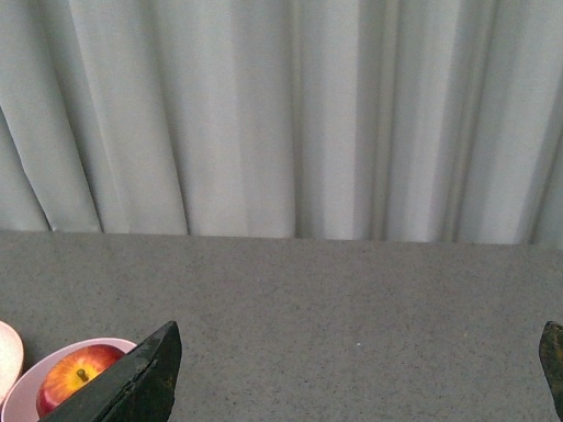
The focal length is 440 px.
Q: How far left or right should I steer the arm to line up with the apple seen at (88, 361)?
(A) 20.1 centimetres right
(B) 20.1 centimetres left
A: B
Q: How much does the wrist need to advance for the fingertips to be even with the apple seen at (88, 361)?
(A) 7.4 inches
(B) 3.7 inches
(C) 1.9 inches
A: A
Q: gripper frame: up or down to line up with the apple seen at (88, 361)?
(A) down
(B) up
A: A
